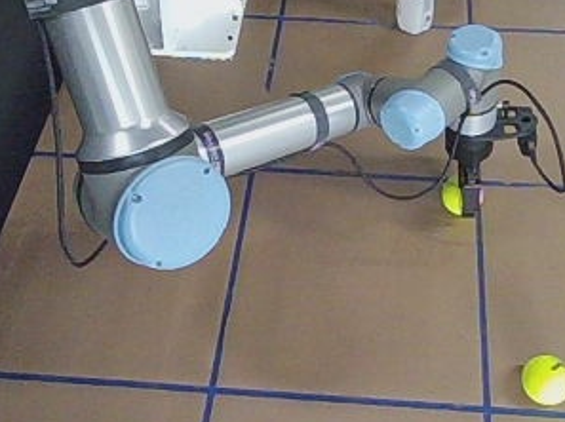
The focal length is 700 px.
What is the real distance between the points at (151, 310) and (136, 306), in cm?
2.6
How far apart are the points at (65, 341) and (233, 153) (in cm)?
43.7
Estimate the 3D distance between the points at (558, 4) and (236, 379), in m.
1.04
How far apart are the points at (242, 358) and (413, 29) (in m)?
0.76
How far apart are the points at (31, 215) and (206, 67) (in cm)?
43.8
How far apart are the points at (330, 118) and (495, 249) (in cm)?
38.9
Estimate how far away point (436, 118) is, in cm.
90.8
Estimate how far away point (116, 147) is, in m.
0.66
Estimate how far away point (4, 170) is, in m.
1.35
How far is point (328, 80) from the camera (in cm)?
137.7
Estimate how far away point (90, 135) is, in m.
0.67
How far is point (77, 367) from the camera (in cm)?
104.4
